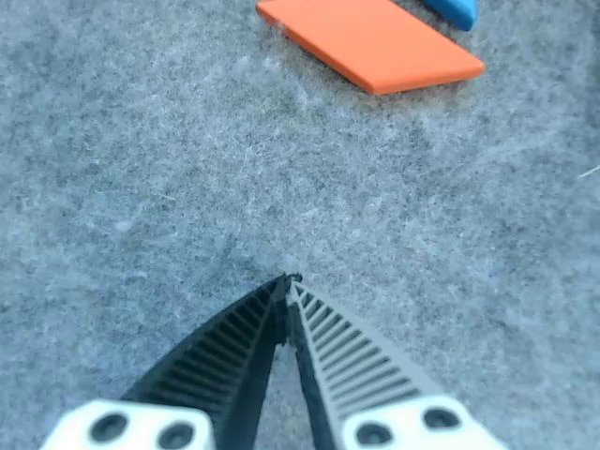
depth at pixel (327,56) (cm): 13
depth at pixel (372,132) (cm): 14
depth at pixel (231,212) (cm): 14
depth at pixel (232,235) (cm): 14
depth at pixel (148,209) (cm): 14
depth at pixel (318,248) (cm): 14
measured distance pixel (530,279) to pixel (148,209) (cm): 13
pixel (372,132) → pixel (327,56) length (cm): 3
